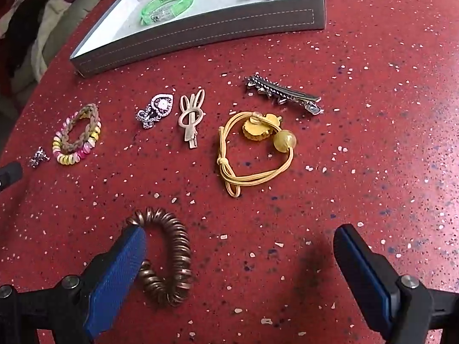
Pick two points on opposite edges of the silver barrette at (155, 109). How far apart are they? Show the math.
Actual size ≈ 3.2 cm
Edges: (141, 121), (172, 96)
Size in the image = √((172 − 141)² + (121 − 96)²) = 40 px
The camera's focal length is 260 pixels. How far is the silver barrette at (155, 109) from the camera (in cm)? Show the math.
Depth = focal length × actual size / size in the image = 260 × 3.2 / 40 = 20.8 cm
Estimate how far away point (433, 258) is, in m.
0.102
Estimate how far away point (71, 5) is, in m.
0.828
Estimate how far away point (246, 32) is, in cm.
22.6
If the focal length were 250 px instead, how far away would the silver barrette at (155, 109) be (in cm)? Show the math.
Depth = focal length × actual size / size in the image = 250 × 3.2 / 40 = 20.0 cm
